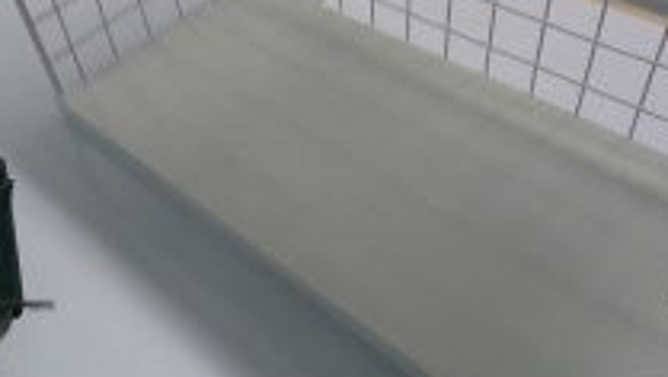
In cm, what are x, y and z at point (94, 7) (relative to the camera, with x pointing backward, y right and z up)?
(-45.9, -16.4, 12.4)

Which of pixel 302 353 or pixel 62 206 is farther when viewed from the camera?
pixel 62 206

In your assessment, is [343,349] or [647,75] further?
[647,75]

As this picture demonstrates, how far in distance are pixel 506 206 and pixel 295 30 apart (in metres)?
0.168

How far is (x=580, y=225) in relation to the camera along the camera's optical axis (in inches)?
11.84

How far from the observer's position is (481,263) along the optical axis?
0.955 ft

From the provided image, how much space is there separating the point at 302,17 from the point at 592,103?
16.9cm

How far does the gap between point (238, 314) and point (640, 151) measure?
0.195 meters

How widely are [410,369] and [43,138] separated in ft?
0.788

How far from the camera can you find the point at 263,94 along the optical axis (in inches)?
14.43

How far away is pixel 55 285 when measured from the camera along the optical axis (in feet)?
1.033

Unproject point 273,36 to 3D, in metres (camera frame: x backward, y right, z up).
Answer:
(-0.399, -0.036, 0.089)

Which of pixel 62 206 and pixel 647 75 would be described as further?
pixel 647 75

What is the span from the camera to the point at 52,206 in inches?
13.59

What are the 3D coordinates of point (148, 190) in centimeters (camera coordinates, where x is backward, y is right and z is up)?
(-34.9, -9.4, -0.1)

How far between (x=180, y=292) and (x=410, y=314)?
10.3cm

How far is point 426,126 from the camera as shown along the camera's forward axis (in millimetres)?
343

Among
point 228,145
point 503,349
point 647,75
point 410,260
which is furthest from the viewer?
point 647,75

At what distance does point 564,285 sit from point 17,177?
0.896 feet

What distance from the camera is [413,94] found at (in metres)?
0.359

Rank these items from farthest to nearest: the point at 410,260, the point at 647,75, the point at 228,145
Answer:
the point at 647,75 > the point at 228,145 > the point at 410,260

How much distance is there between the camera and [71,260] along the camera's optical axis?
323 mm

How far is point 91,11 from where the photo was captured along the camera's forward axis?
45.8 centimetres
